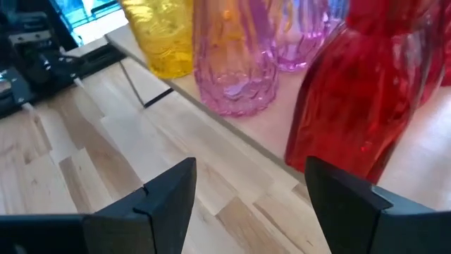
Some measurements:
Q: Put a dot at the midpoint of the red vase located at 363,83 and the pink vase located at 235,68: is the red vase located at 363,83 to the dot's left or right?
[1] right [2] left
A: 1
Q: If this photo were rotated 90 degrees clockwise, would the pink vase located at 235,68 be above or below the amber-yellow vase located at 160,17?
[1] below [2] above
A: 1
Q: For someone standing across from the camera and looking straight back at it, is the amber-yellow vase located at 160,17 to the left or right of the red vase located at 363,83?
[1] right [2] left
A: 1
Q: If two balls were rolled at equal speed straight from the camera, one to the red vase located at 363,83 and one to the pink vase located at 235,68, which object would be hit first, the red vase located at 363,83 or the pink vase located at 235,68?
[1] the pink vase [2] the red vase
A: 2
